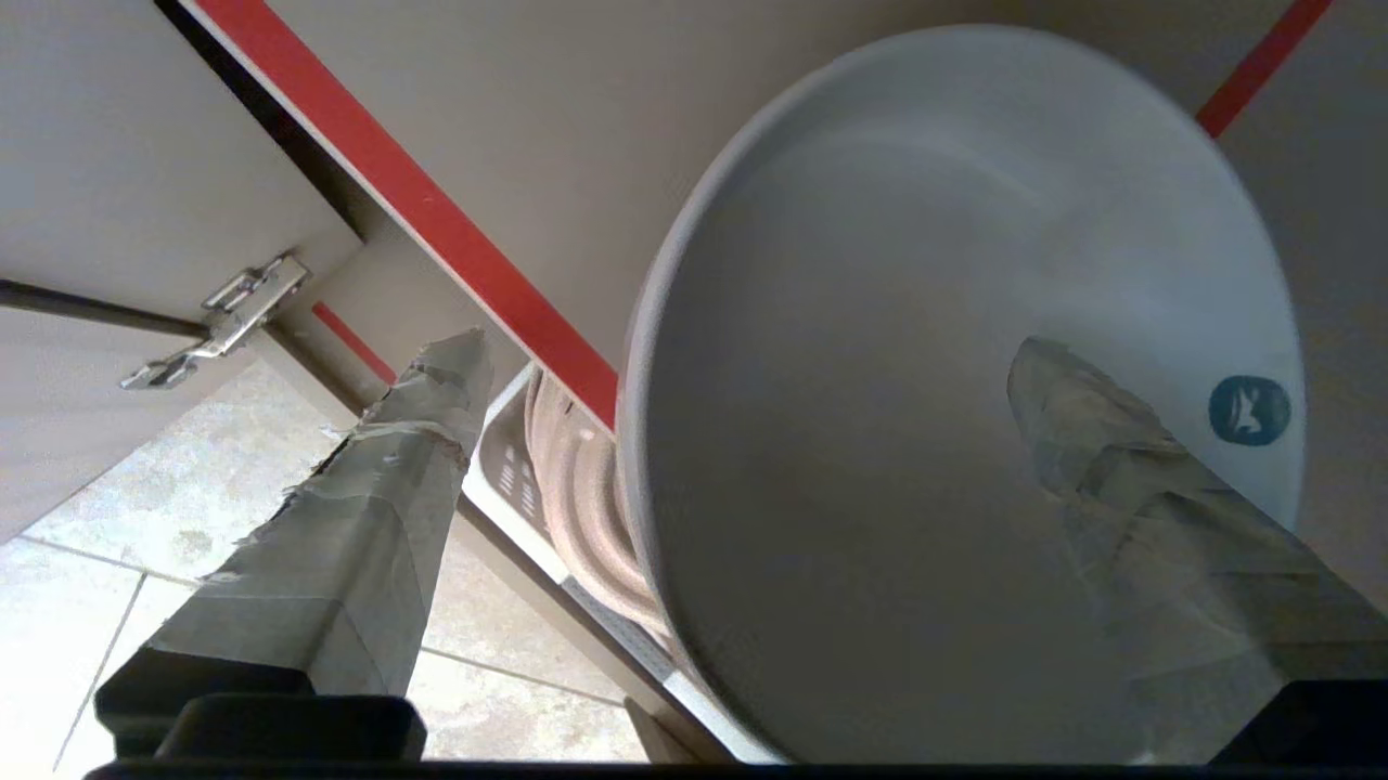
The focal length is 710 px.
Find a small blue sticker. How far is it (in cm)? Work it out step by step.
Location: (1250, 404)
Edges: (1249, 376), (1249, 445)
Size in pixels = 445 - 376 = 69 px
Real size ≈ 1.2 cm
Distance from the camera = focal length · real size / size in pixels = 710 · 1.2 / 69 = 12.3 cm
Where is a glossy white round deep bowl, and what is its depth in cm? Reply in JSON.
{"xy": [971, 198], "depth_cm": 12.7}
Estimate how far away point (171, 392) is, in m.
0.438
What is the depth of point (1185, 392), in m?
0.128
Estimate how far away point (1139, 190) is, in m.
0.121
